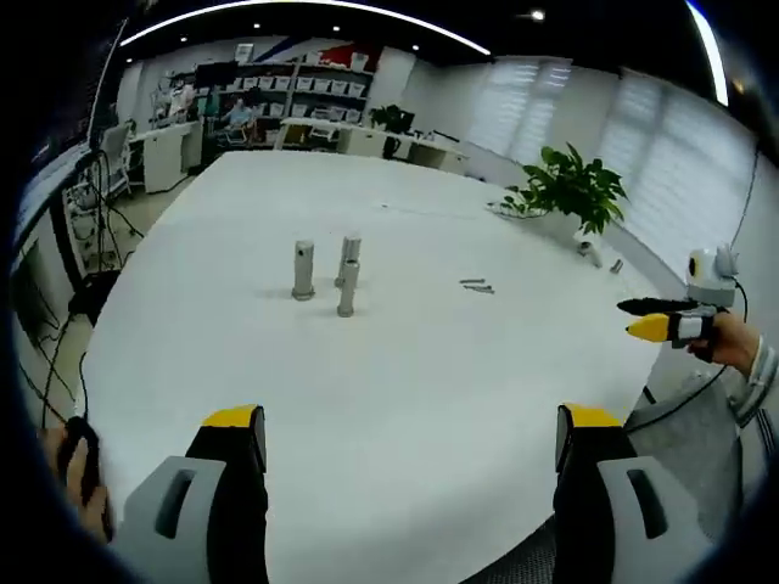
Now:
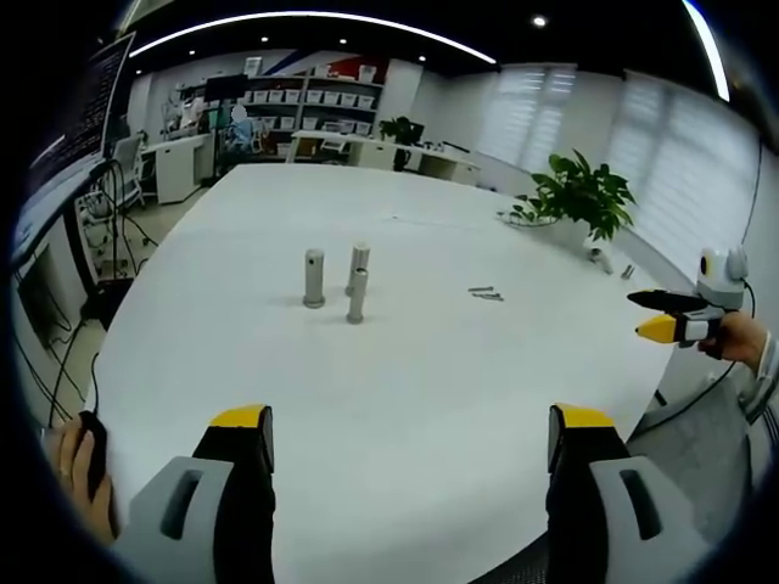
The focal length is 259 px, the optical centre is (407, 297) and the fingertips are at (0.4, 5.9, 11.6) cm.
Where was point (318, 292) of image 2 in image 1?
[307, 284]
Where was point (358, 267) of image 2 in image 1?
[349, 258]
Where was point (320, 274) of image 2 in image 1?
[310, 265]
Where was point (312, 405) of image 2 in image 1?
[301, 400]
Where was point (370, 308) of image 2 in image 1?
[361, 300]
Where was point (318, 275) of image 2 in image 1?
[307, 267]
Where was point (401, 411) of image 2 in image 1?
[388, 405]
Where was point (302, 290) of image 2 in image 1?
[291, 282]
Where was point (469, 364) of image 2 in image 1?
[459, 356]
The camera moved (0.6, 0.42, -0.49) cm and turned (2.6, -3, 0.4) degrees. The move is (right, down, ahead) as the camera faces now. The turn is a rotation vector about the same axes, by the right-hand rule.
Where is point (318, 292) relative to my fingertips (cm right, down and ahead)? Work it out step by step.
In image 1: (307, 284)
Lens distortion: small
With the camera's turn undone = (307, 284) rotated by (-2.6, 3, -0.4) degrees = (322, 297)
Parallax in y = 297 - 292 = 5 px, too small to triangulate
Depth by eye: about 27.4 cm
Right of the camera: about -9.8 cm
Down from the camera: about -0.5 cm
Offset = (right, down, depth) - fingertips = (-9.8, -0.5, 27.4) - (0.4, 5.9, 11.6) = (-10.2, -6.4, 15.8) cm
Between the fingers? no
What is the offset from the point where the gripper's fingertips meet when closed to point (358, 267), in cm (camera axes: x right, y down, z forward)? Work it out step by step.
In image 1: (349, 258)
Lens distortion: small
With the camera's turn undone = (349, 258) rotated by (-2.6, 3, -0.4) degrees = (363, 271)
Parallax in x = 363 - 358 = 5 px, too small to triangulate
Depth by eye: about 28.9 cm
Right of the camera = (x - centre x) * depth / focal length = (358 - 407) * 28.9 / 259 = -5.5 cm
Down from the camera = (y - centre y) * depth / focal length = (267 - 297) * 28.9 / 259 = -3.3 cm
Offset = (right, down, depth) - fingertips = (-5.5, -3.3, 28.9) - (0.4, 5.9, 11.6) = (-5.9, -9.2, 17.3) cm
Between the fingers? no
